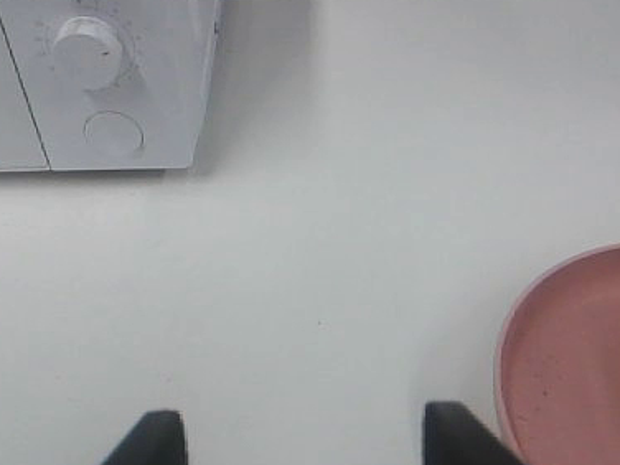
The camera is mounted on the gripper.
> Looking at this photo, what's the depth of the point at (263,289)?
~47.2 cm
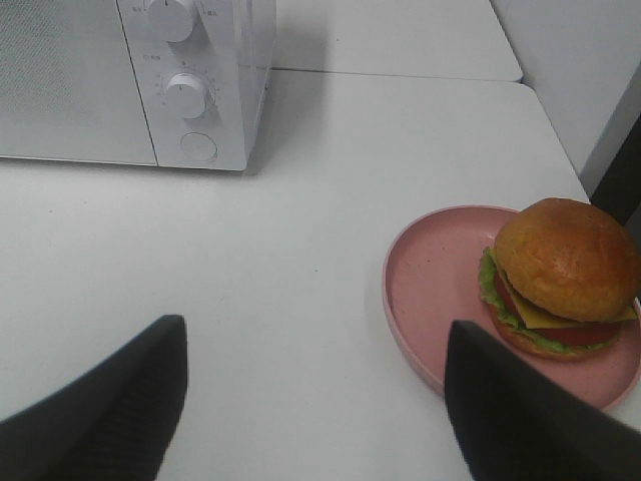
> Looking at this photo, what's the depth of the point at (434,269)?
~44.2 cm
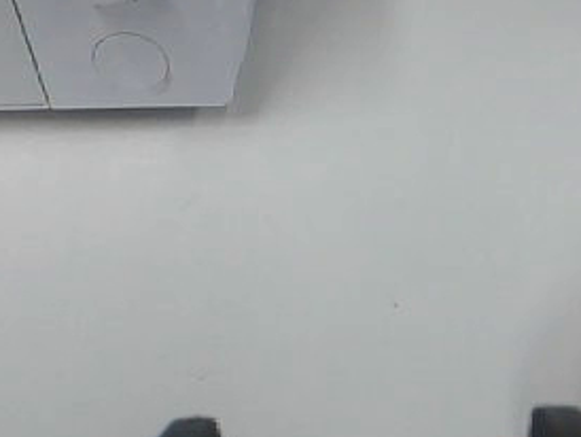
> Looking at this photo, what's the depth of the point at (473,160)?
~51.0 cm
